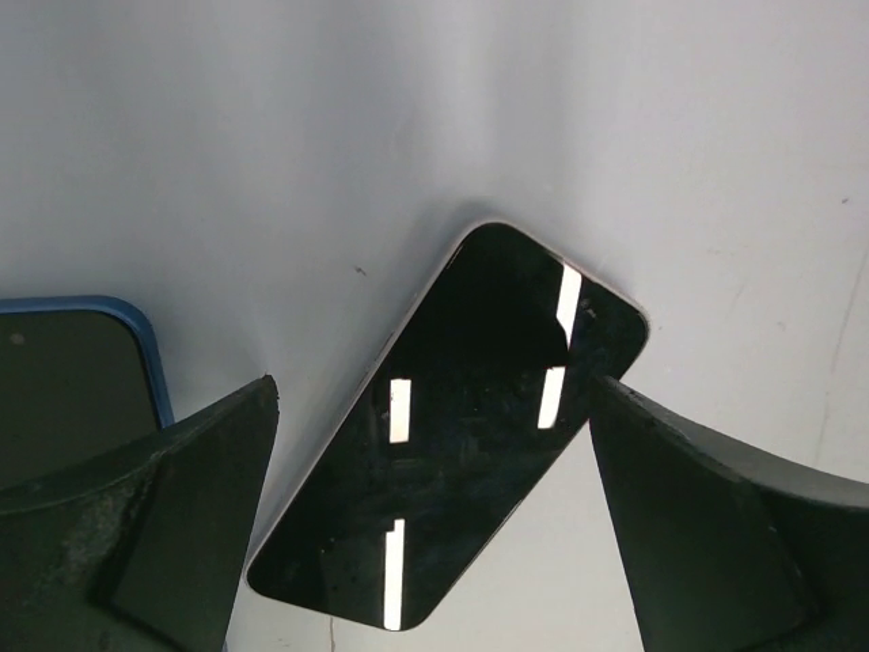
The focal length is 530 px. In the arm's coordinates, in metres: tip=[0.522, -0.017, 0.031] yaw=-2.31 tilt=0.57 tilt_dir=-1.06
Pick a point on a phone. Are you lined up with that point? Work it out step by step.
Phone: pixel (475, 400)
Where the gripper would land: (427, 380)
Gap right in the image ≈ 0.015 m
Gap up in the image ≈ -0.008 m
Image right, in the arm's axes = (cos(yaw), sin(yaw)) = (cos(-2.31), sin(-2.31)) = (-0.674, -0.739)
Image up, in the arm's axes = (-sin(yaw), cos(yaw)) = (0.739, -0.674)
Move = gap right · image right + gap up · image up = 0.015 · (-0.674, -0.739) + (-0.008) · (0.739, -0.674) = (-0.016, -0.006) m
New position = tip + move = (0.522, -0.017) + (-0.016, -0.006) = (0.506, -0.023) m
Length of the move = √((-0.016)² + (-0.006)²) = 0.017 m
Lined up (within 0.02 m)? 0.017 < 0.02, so yes
